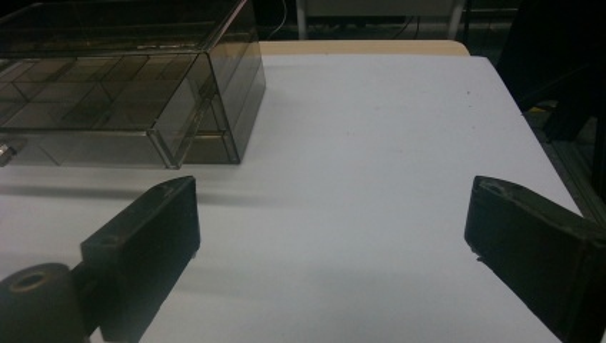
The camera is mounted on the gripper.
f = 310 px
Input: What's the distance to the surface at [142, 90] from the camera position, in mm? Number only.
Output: 228
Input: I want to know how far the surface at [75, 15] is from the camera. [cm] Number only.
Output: 28.1
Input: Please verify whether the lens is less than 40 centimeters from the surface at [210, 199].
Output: yes
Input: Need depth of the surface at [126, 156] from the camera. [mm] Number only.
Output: 173
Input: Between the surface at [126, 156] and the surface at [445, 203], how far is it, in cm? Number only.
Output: 21.7
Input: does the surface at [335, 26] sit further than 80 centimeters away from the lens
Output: yes
